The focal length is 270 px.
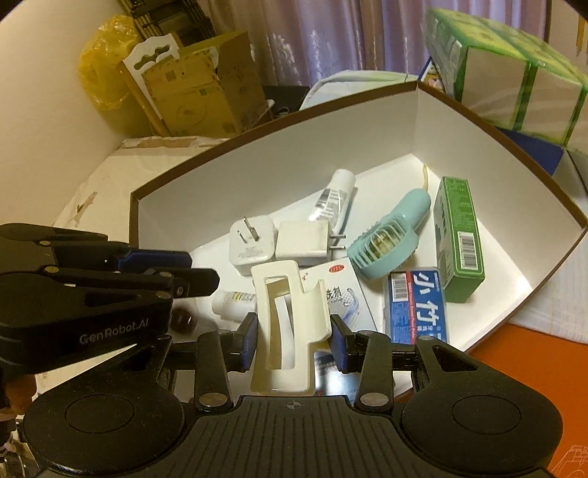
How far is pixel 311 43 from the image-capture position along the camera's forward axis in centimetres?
115.0

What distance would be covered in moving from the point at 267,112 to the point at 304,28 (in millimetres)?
561

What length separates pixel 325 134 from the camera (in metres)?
0.269

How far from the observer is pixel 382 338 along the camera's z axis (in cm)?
9.1

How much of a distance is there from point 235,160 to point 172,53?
122.9cm

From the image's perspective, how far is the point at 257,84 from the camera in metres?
0.994

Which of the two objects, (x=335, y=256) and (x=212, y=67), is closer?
(x=335, y=256)

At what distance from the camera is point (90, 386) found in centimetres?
5.1

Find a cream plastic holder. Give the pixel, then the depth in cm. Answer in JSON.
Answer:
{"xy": [285, 327], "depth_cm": 14.1}

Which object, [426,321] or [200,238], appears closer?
[426,321]

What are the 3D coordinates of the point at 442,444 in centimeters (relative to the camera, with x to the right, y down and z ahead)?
(3.0, 3.8, 3.9)

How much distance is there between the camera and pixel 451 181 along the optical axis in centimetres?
23.7

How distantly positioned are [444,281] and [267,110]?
3.810 feet

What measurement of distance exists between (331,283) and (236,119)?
3.045 ft

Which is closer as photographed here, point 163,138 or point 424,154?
point 424,154

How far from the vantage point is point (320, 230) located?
10.24 inches

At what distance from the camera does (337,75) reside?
19.34 inches

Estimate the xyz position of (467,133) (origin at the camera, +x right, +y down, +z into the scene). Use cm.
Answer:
(18.1, -12.6, 22.4)
